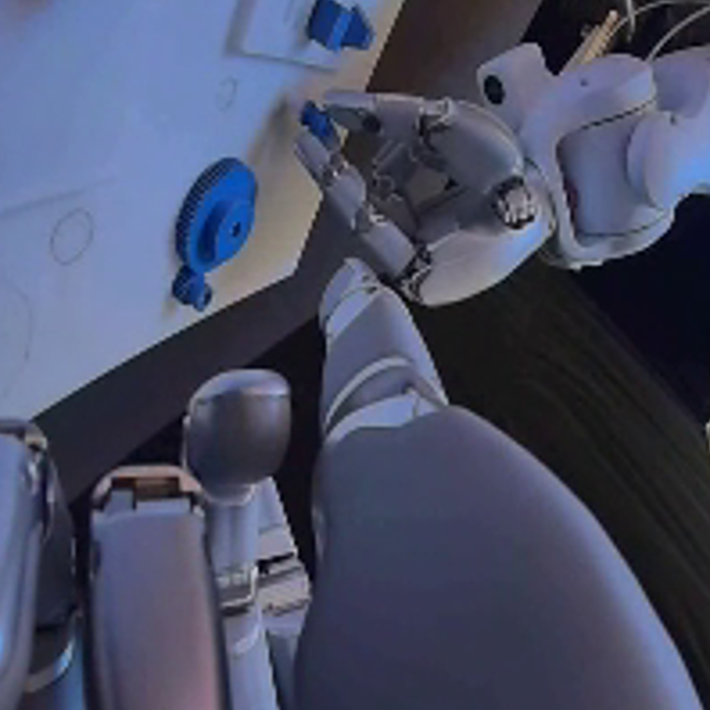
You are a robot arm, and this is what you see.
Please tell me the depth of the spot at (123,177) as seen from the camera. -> The range from the camera to the spot at (123,177) is 216 mm.
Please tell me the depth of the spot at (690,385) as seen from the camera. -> The range from the camera to the spot at (690,385) is 2719 mm.
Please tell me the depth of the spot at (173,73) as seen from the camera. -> The range from the camera to the spot at (173,73) is 208 mm.
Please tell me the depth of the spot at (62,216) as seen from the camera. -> The range from the camera to the spot at (62,216) is 193 mm.
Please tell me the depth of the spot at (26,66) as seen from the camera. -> The range from the camera to the spot at (26,66) is 141 mm.
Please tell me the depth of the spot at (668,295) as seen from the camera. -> The range from the camera to the spot at (668,295) is 2593 mm.
